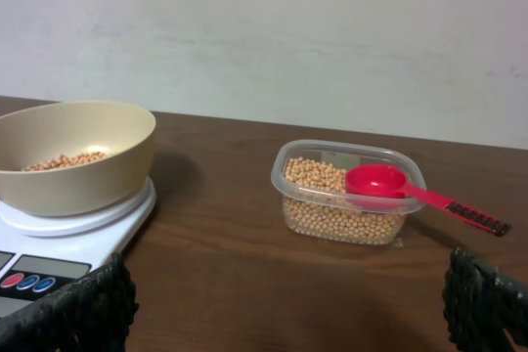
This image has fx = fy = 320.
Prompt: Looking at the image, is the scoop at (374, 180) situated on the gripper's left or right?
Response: right

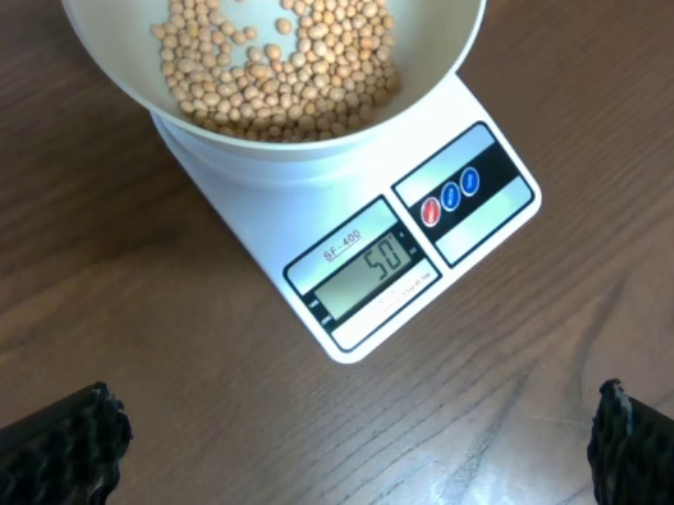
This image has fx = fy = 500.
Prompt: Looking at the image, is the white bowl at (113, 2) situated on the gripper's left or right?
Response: left

